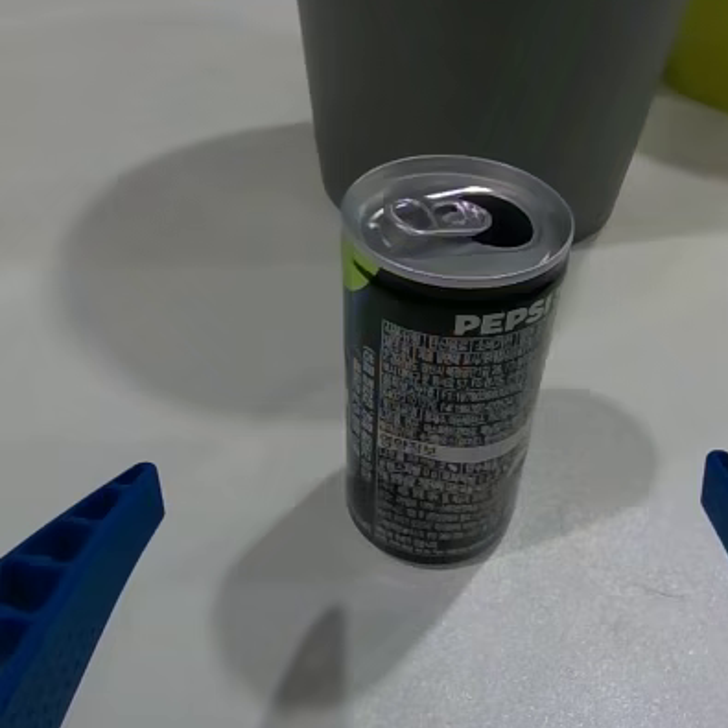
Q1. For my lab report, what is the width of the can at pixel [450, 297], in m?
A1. I'd say 0.047 meters.

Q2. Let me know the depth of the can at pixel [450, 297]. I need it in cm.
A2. Its depth is about 14.9 centimeters.

